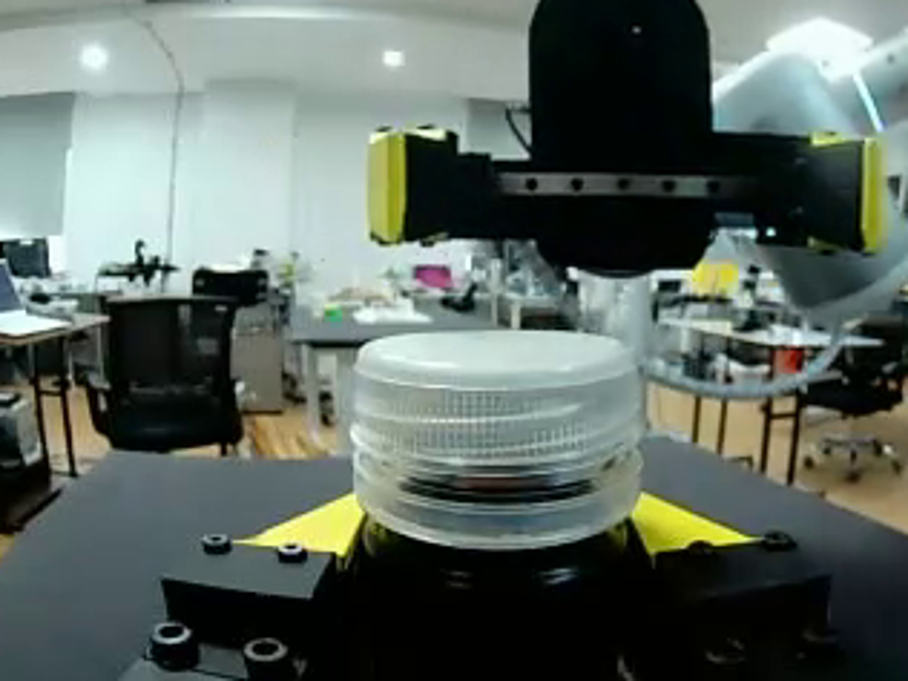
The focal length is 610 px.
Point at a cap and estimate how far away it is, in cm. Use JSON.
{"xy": [498, 438], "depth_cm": 7.6}
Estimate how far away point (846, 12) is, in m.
2.892
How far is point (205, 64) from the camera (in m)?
3.486
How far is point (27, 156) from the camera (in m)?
3.485
